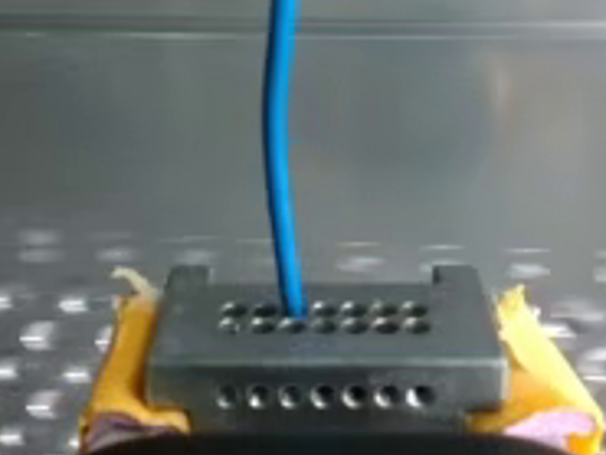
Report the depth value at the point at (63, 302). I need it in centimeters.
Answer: Its depth is about 25.1 cm.
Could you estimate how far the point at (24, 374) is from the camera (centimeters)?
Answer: Around 26.0 cm.
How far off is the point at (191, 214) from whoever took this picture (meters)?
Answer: 0.237 m or so.
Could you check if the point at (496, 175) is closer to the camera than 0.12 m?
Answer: No
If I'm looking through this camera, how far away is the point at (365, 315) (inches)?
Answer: 4.6 in or so.
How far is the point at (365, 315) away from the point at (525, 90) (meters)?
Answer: Somewhere around 0.113 m.
